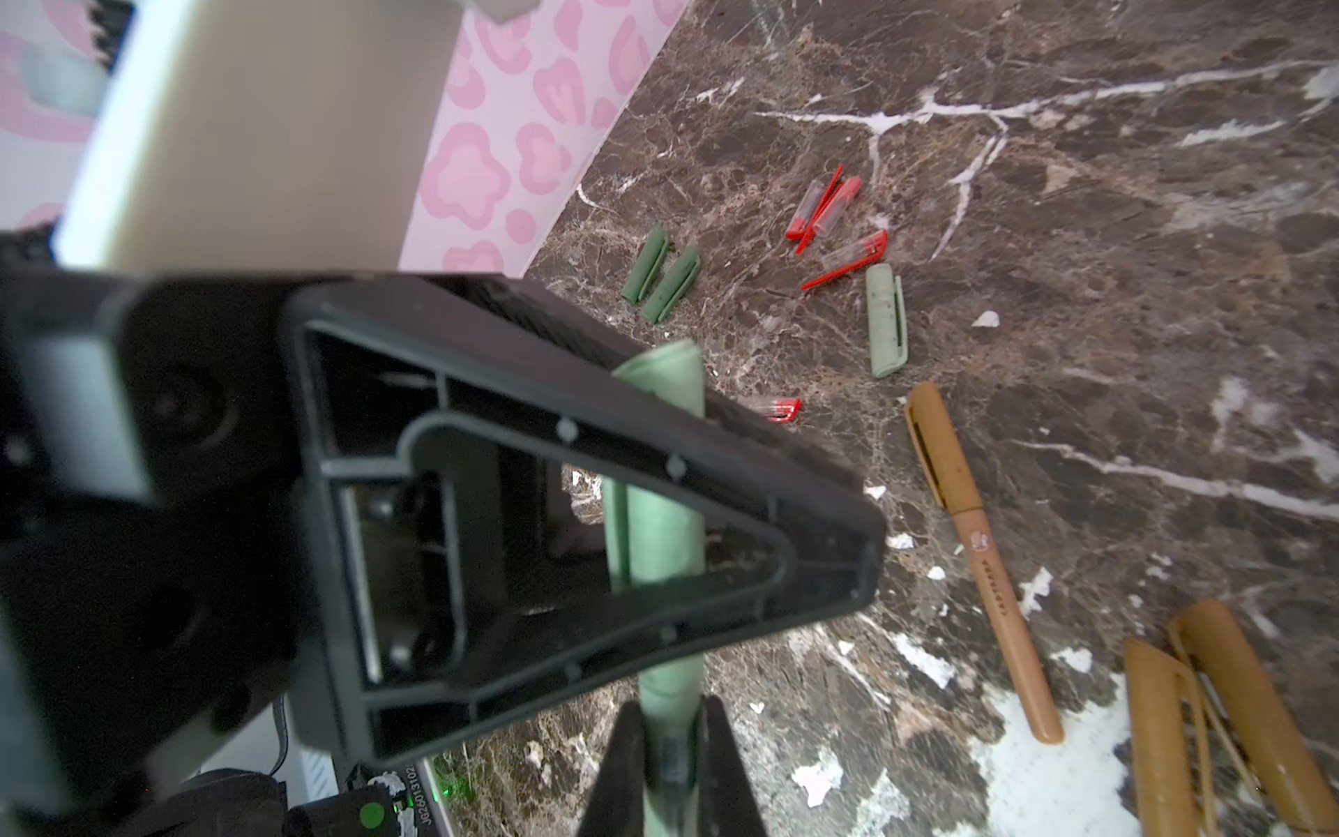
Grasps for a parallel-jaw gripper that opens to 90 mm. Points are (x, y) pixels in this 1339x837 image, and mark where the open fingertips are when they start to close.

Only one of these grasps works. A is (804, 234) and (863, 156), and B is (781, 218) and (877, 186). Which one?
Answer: B

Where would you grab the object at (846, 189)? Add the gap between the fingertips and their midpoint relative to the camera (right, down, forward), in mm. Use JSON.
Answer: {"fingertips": [[768, 248], [882, 167]], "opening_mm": 76, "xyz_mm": [100, -123, 295]}

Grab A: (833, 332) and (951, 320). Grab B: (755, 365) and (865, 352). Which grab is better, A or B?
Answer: A

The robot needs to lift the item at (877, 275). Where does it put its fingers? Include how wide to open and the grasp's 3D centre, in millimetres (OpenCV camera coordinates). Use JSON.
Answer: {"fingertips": [[849, 331], [930, 318]], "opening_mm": 40, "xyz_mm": [120, -47, 251]}

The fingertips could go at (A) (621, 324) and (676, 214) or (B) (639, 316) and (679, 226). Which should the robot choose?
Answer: A

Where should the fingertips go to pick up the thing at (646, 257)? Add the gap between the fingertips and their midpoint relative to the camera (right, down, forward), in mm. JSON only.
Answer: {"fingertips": [[630, 314], [669, 225]], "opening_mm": 72, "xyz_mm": [-10, -108, 361]}

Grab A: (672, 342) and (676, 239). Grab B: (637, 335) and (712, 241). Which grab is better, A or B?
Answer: B

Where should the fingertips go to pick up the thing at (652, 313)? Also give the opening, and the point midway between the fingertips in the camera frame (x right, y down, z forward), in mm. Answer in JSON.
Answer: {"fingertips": [[637, 337], [715, 241]], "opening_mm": 84, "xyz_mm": [9, -87, 340]}

